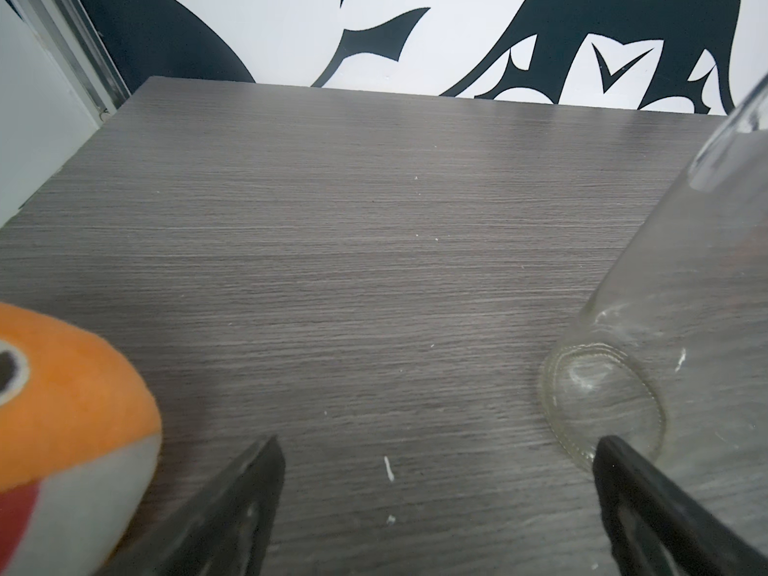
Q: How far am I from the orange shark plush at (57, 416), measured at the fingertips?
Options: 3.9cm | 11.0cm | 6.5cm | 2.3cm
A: 11.0cm
